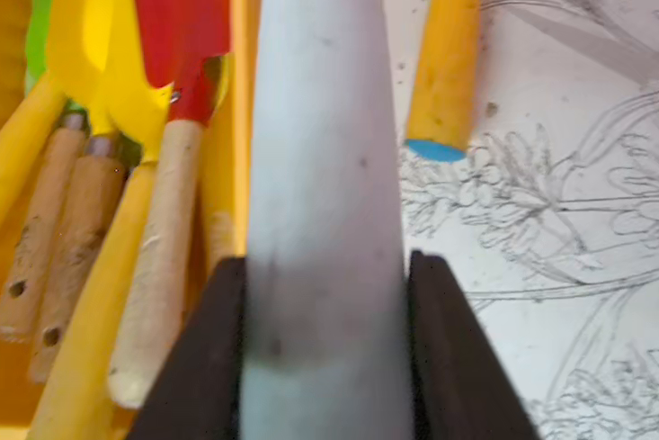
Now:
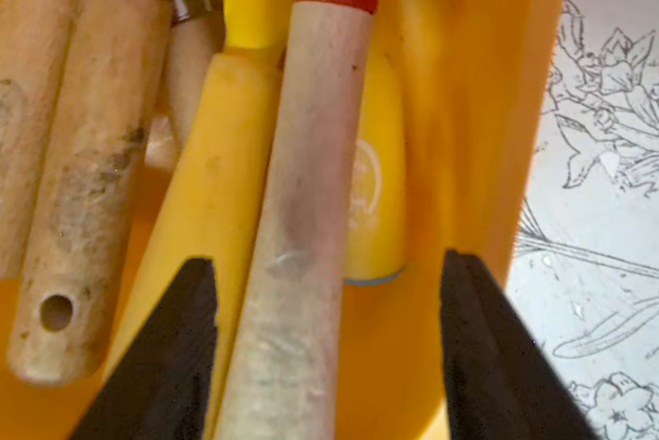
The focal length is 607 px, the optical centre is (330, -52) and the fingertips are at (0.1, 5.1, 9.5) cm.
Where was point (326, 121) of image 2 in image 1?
[173, 173]
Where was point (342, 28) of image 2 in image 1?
[181, 130]
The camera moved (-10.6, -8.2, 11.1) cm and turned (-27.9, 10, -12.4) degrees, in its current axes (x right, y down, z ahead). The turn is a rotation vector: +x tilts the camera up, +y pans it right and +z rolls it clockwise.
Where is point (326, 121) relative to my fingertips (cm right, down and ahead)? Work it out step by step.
In image 1: (173, 173)
Lens distortion: small
Without the rotation = (173, 173) rotated by (27.9, -10, 12.4) degrees = (48, -178)
Disparity in y = -178 − 121 = -299 px
Pixels from centre = -178 − (-52) = -126 px
Depth = (focal length × move down − pixels from centre × move ahead) ÷ disparity = (607 × (-8.2) − (-126) × 11.1) ÷ (-299) = (-4977.4 − (-1398.6)) ÷ (-299) = -3578.8 ÷ (-299) = 12.0 cm
Right of the camera ≈ -0.1 cm
Down from the camera ≈ 3.2 cm
From the fingertips = (right, down, depth) − fingertips = (-0.1, 3.2, 12.0) − (0.1, 5.1, 9.5) = (-0.2, -1.9, 2.5) cm
If I closed now, would that point be between the fingertips? no
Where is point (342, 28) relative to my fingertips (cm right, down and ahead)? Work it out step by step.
In image 1: (181, 130)
Lens distortion: small
Without the rotation = (181, 130) rotated by (27.9, -10, 12.4) degrees = (59, -220)
Disparity in x = 59 − 342 = -283 px
Pixels from centre = 59 − 330 = -271 px
Depth = (focal length × move right − pixels from centre × move ahead) ÷ disparity = (607 × (-10.6) − (-271) × 11.1) ÷ (-283) = (-6434.2 − (-3008.1)) ÷ (-283) = -3426.1 ÷ (-283) = 12.1 cm
Right of the camera = (x − centre x) × depth ÷ focal length = (342 − 330) × 12.1 ÷ 607 = 0.2 cm
Down from the camera = (y − centre y) × depth ÷ focal length = (28 − (-52)) × 12.1 ÷ 607 = 1.6 cm
From the fingertips = (right, down, depth) − fingertips = (0.2, 1.6, 12.1) − (0.1, 5.1, 9.5) = (0.1, -3.5, 2.6) cm
If I closed now, would that point be between the fingertips? no
